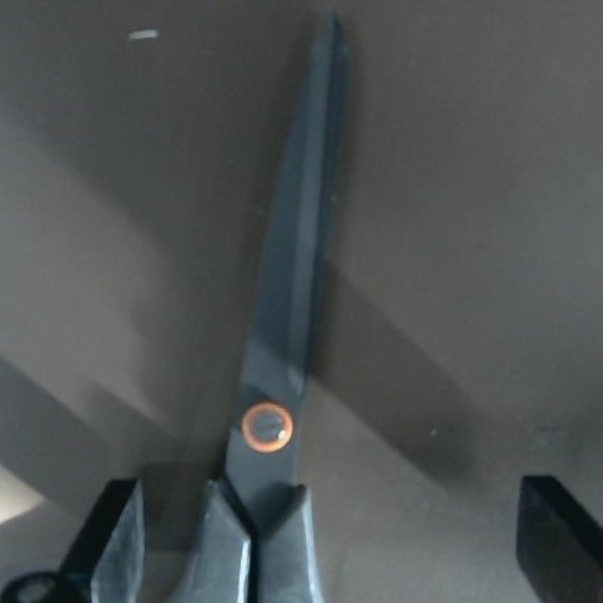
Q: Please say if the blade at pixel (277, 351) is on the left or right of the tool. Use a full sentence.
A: The side of the gripper that the blade at pixel (277, 351) is on is the left.
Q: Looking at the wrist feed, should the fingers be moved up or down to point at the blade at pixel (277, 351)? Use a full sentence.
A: For the fingers to point right at the blade at pixel (277, 351), the wrist-cam view says move up.
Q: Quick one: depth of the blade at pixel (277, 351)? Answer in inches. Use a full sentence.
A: Looking through the camera, the blade at pixel (277, 351) is about 5.3 inches away.
